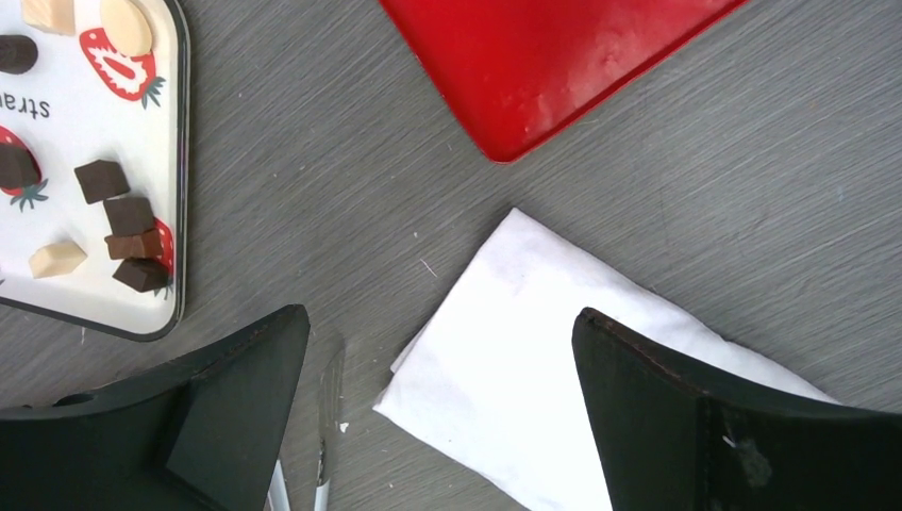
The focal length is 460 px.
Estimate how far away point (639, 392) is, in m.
0.099
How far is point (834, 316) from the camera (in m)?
0.283
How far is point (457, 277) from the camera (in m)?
0.319
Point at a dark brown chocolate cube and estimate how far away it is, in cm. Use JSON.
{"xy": [101, 176], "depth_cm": 32.5}
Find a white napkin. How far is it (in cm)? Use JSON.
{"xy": [483, 394], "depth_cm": 31.4}
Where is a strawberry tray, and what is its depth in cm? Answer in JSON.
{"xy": [95, 105], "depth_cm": 32.9}
